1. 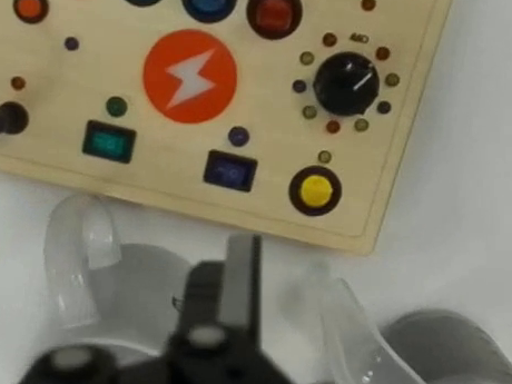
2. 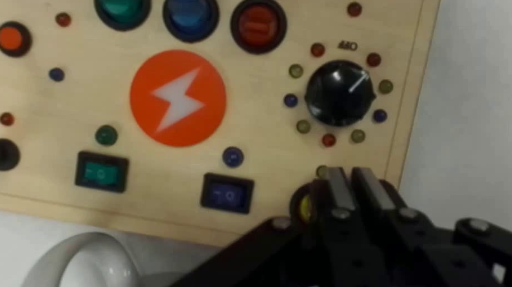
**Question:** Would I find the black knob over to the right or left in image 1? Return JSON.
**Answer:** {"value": "right"}

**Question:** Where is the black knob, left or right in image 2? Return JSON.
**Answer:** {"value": "right"}

